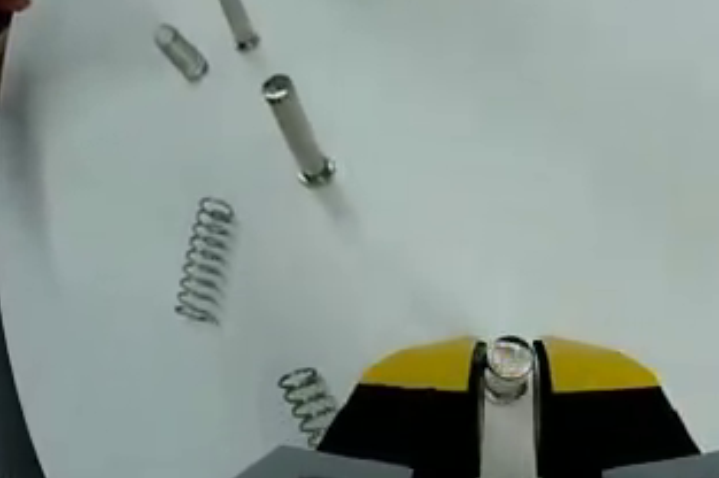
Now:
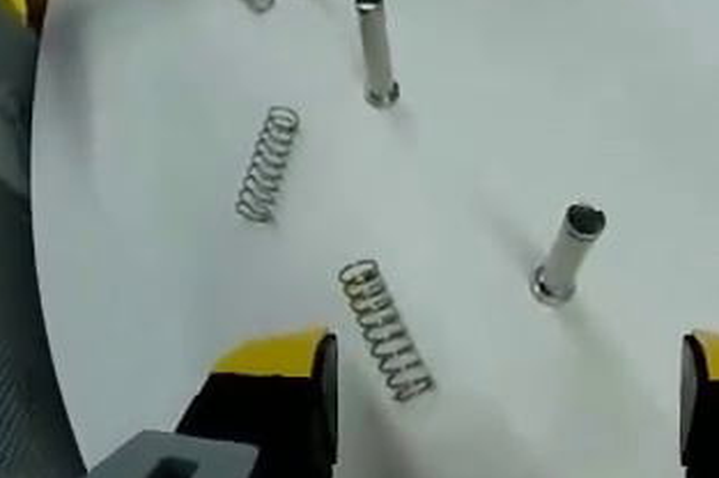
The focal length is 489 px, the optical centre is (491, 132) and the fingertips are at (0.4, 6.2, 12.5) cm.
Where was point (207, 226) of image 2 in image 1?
[155, 325]
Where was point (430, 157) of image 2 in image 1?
[371, 232]
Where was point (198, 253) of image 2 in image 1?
[149, 353]
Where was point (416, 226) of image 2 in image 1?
[356, 321]
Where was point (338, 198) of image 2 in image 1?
[278, 292]
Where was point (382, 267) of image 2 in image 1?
[321, 372]
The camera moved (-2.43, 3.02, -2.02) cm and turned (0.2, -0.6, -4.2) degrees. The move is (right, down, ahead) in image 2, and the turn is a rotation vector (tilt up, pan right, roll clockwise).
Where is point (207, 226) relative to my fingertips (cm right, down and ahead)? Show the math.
Same point in image 1: (155, 325)
Lens distortion: too large to triangulate
Depth ≈ 17.9 cm
Right of the camera ≈ -12.0 cm
Down from the camera ≈ 4.0 cm
From the fingertips = (right, down, depth) − fingertips = (-12.0, 4.0, 17.9) − (0.4, 6.2, 12.5) = (-12.4, -2.2, 5.4) cm
Would the fingertips close on that exact spot? no
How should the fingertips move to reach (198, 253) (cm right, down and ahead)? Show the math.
Same point in image 1: (149, 353)
Lens distortion: too large to triangulate
Depth ≈ 17.1 cm
Right of the camera ≈ -12.1 cm
Down from the camera ≈ 5.0 cm
From the fingertips = (right, down, depth) − fingertips = (-12.1, 5.0, 17.1) − (0.4, 6.2, 12.5) = (-12.5, -1.2, 4.6) cm
Would the fingertips close on that exact spot? no
